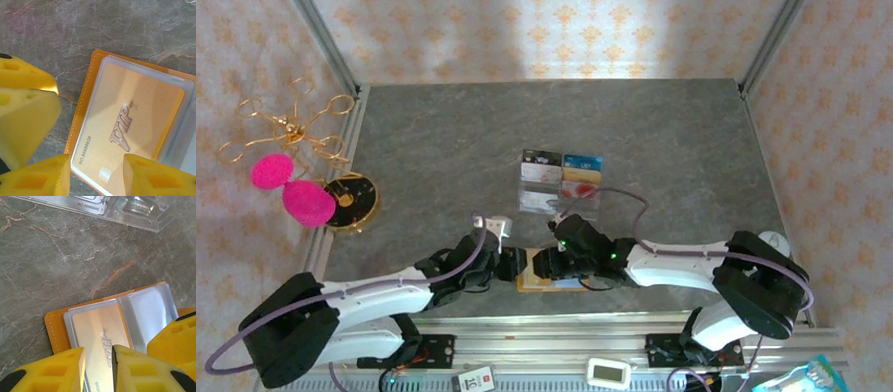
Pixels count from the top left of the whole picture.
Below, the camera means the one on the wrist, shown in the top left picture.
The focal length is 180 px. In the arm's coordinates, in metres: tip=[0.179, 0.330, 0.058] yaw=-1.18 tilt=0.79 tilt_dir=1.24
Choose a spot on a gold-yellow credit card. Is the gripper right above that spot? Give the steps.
Gold-yellow credit card: pixel (131, 110)
Where the gripper would land: (127, 148)
Offset right in the image ≈ 0.003 m
Offset up in the image ≈ 0.026 m
Image right, in the arm's axes = (cos(yaw), sin(yaw)) = (cos(-1.18), sin(-1.18)) = (0.381, -0.925)
Image up, in the arm's axes = (-sin(yaw), cos(yaw)) = (0.925, 0.381)
Move = offset right × image right + offset up × image up = 0.003 × (0.381, -0.925) + 0.026 × (0.925, 0.381) = (0.025, 0.007) m
New position = tip + move = (0.179, 0.330) + (0.025, 0.007) = (0.204, 0.337) m
Length of the move = √(0.025² + 0.007²) = 0.026 m
Lined up (within 0.02 m)? 0.026 ≥ 0.02, so no
